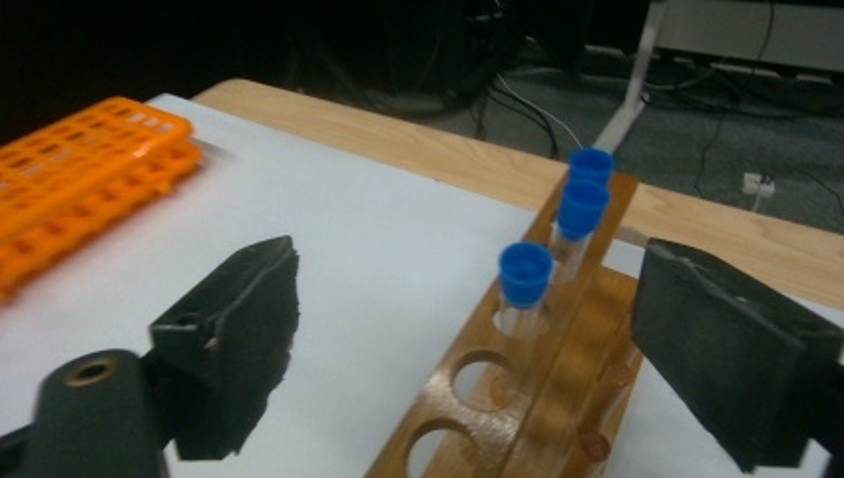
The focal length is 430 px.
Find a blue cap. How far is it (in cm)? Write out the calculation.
Pixel: (526, 263)
Opposite edges: (526, 241), (526, 307)
Apparent size = 307 - 241 = 66 px
Physical size ≈ 2.1 cm
Depth = focal length · physical size / apparent size = 430 · 2.1 / 66 = 13.7 cm
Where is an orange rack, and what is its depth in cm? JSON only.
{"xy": [94, 164], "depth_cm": 34.5}
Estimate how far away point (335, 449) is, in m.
0.220
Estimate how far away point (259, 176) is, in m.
0.394
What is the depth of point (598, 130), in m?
1.518
